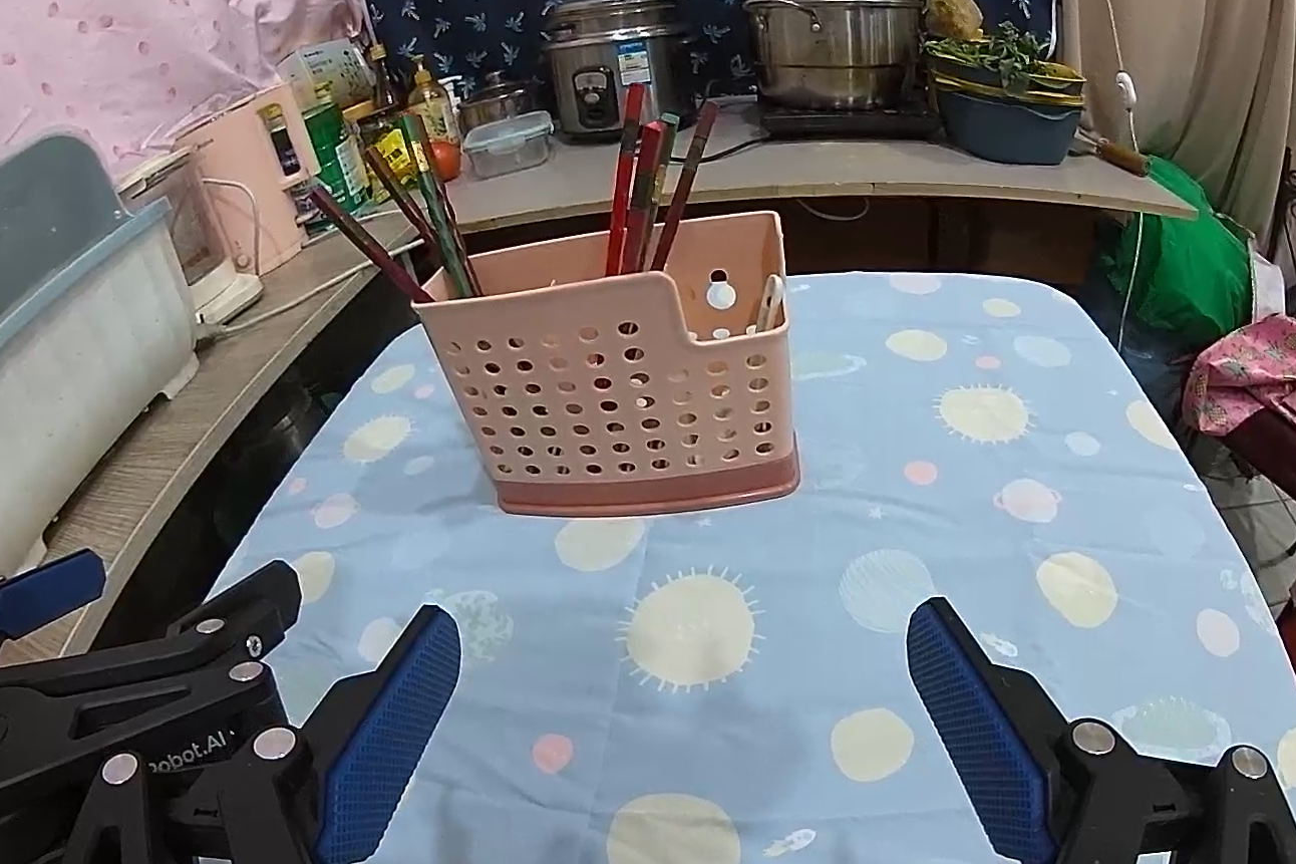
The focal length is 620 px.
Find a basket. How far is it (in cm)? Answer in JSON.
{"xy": [601, 394], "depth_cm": 31.1}
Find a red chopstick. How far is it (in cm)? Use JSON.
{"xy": [707, 113], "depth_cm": 28.4}
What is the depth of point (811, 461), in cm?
37.0
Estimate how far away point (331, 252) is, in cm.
68.3
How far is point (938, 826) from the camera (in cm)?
20.0
